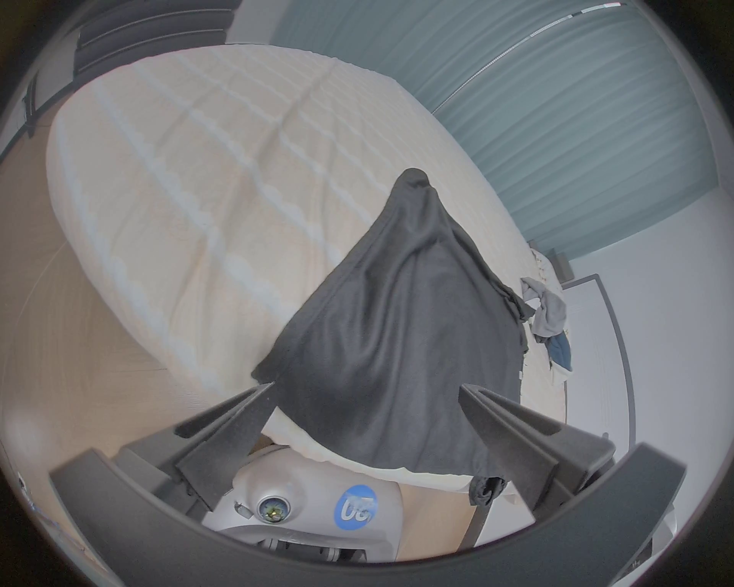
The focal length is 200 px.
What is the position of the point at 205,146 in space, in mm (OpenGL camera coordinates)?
(-155, 142, -131)

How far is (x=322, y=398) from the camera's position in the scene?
134 mm

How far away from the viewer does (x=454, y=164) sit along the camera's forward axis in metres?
0.593

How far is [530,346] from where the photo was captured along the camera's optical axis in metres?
0.489

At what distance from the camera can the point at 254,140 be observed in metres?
0.164

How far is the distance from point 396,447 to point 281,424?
10.7 cm

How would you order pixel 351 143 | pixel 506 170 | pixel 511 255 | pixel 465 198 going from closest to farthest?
pixel 351 143
pixel 465 198
pixel 511 255
pixel 506 170

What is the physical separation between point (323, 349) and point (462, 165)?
896 mm

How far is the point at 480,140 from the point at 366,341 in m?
1.644

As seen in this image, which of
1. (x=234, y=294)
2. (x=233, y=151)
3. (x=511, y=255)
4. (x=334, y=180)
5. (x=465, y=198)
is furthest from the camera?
(x=511, y=255)

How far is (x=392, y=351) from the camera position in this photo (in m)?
0.181

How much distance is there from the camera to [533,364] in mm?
476

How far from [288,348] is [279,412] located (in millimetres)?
47

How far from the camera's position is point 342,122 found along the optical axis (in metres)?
0.269

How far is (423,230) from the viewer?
0.823 feet

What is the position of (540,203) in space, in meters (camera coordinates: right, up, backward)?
(1.361, 0.692, -1.142)

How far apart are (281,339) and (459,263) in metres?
0.297

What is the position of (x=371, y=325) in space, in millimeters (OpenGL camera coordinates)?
(5, -29, -175)

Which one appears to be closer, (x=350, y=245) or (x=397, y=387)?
(x=397, y=387)

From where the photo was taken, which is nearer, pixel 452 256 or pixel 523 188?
pixel 452 256

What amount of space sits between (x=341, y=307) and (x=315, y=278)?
0.109 feet

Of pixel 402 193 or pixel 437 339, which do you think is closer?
pixel 437 339

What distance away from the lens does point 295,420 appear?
120 mm
